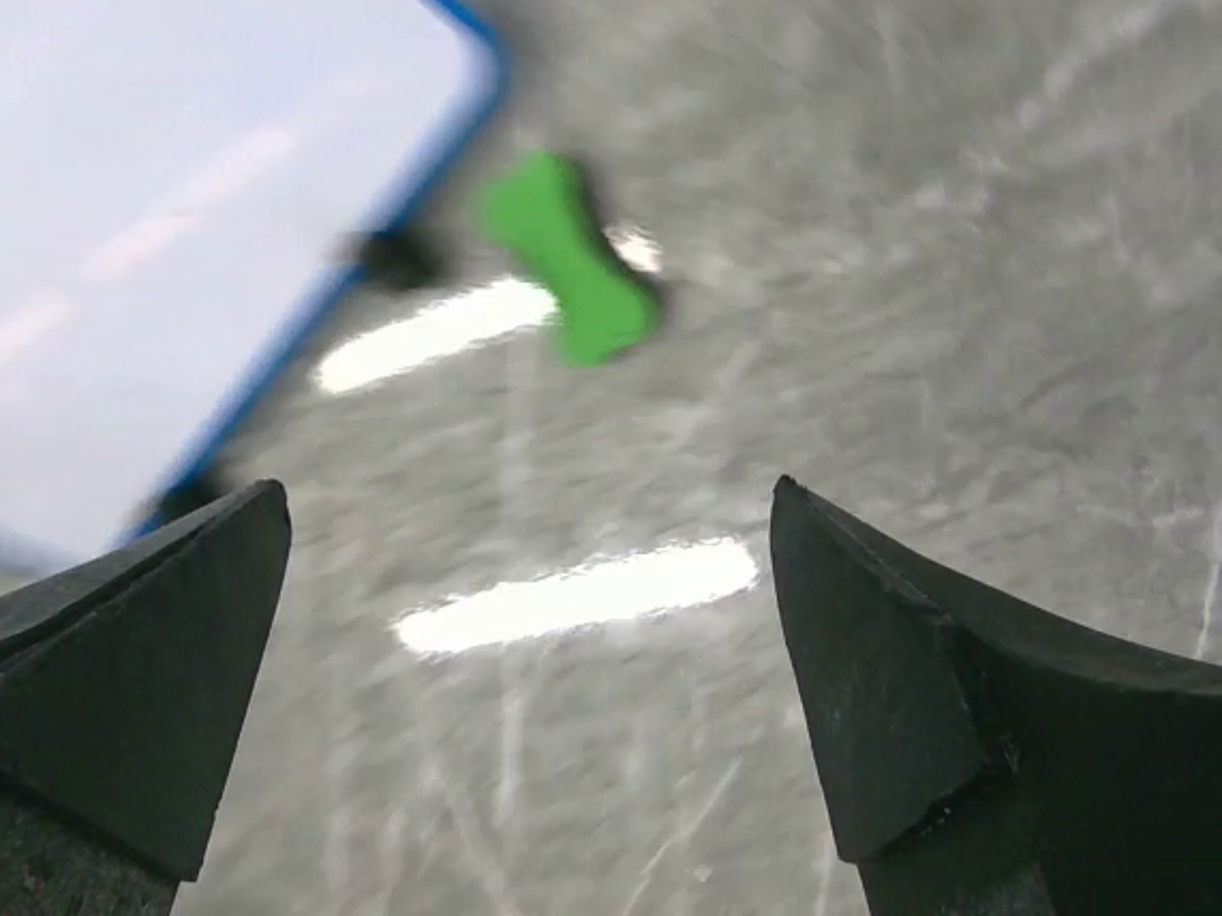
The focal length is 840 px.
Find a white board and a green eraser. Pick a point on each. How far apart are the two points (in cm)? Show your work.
White board: pixel (135, 101), depth ≈ 26.4 cm
Green eraser: pixel (533, 215), depth ≈ 29.0 cm
Offset in the image plane ≈ 12.9 cm
Depth offset = 29.0 − 26.4 = 2.6 cm
Total distance = √(offset in the image plane² + depth offset²) = √(12.9² + 2.6²) = 13.2 cm
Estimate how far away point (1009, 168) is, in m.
0.26
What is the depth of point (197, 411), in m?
0.33
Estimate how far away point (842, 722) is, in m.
0.11
